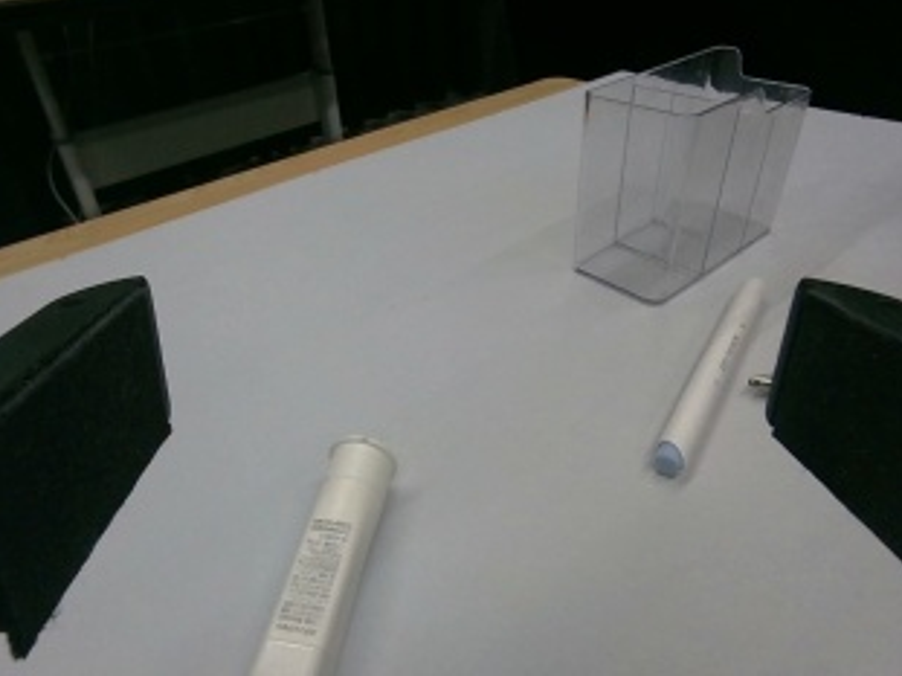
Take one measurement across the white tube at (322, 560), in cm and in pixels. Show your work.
True size ≈ 2.1 cm
Edges: (298, 552), (359, 572)
Apparent size = sqrt((359 - 298)^2 + (572 - 552)^2) = 64 px
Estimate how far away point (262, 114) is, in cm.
187.5
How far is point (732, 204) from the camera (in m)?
0.338
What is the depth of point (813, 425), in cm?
8.2
